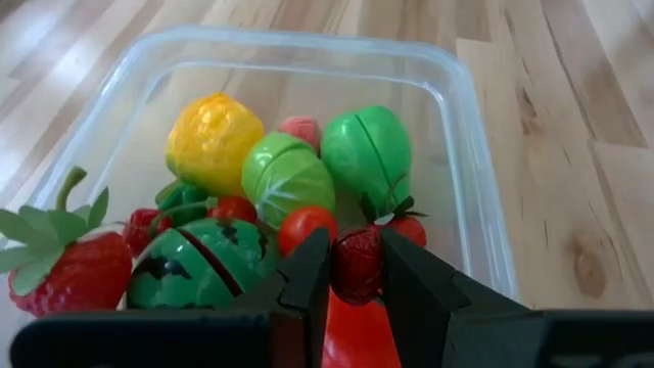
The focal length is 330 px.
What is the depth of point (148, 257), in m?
0.12
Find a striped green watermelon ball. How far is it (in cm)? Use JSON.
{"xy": [201, 268], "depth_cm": 11.2}
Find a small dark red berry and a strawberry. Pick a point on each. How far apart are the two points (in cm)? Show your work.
Small dark red berry: pixel (358, 265), depth ≈ 9.1 cm
Strawberry: pixel (75, 268), depth ≈ 9.6 cm
Offset in the image plane ≈ 8.3 cm
Depth offset = 9.6 - 9.1 = 0.5 cm
Distance = √(offset in the image plane² + depth offset²) = √(8.3² + 0.5²) = 8.3 cm
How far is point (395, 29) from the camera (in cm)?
29.9
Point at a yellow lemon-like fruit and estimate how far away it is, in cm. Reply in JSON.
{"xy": [213, 141], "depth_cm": 16.1}
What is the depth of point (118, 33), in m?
0.28
